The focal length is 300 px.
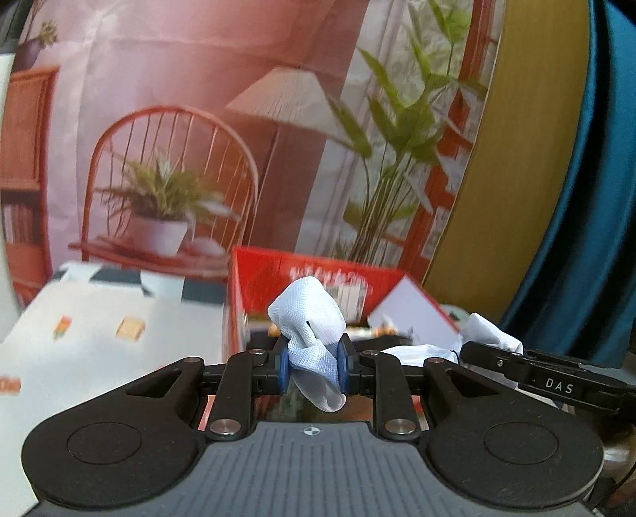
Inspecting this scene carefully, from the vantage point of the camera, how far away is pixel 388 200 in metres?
0.702

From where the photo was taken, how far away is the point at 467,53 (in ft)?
1.784

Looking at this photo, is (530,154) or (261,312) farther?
(530,154)

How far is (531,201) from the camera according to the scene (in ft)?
2.117

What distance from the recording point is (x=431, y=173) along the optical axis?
688 mm

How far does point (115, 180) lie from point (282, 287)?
45.6 cm

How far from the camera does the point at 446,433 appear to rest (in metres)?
0.054

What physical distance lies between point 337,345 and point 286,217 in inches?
22.11

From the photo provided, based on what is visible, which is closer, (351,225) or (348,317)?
(348,317)

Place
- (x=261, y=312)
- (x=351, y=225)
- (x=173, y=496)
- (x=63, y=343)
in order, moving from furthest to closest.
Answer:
(x=351, y=225) > (x=261, y=312) > (x=63, y=343) > (x=173, y=496)

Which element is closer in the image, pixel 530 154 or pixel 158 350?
pixel 158 350

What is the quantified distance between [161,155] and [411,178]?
1.913 feet

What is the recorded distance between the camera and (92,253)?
59.2 cm

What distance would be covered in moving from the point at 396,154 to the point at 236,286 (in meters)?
0.518

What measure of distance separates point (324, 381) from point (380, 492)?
0.294ft

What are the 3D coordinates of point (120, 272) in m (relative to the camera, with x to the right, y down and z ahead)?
(-0.380, 0.007, 0.499)

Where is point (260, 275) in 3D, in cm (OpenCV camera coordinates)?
(-8.1, 1.0, 45.4)

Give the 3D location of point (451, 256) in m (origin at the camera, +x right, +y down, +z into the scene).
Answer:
(0.396, -0.034, 0.789)

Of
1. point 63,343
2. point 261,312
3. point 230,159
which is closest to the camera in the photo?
point 63,343

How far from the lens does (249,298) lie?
0.465 metres

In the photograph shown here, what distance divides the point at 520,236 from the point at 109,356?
37.47 inches

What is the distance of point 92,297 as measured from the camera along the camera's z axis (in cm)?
40.3

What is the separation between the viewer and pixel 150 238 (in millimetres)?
616
